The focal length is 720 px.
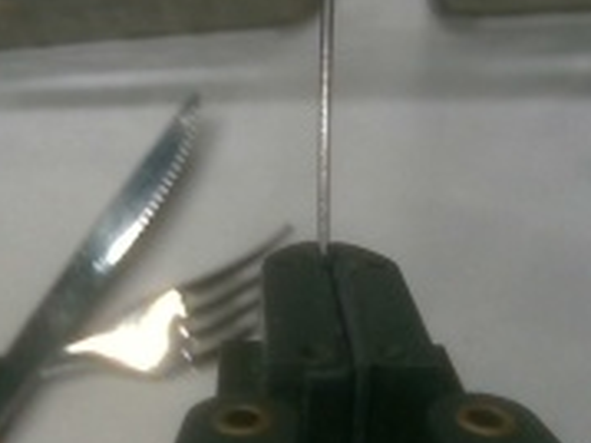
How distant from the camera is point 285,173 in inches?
7.73

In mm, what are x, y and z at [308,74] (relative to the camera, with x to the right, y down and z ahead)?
(3, -42, 207)

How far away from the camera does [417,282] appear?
0.170m

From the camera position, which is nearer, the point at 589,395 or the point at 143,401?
the point at 589,395

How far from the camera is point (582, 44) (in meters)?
0.181

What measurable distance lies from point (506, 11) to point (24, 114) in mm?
158

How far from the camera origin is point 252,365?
0.086 meters

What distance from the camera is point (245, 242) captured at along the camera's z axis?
19.2 cm

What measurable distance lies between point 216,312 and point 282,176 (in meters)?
0.041

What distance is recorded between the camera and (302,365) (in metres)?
0.079

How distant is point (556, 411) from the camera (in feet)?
0.487

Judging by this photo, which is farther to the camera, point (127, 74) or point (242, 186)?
point (127, 74)

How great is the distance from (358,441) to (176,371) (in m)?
0.112

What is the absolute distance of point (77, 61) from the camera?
0.805 ft

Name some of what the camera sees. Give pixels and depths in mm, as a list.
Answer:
- handle (325,54): 202 mm

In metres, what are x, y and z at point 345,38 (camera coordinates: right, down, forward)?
(0.014, -0.052, 0.208)

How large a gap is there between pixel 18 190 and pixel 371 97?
118 mm

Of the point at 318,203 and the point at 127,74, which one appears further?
the point at 127,74
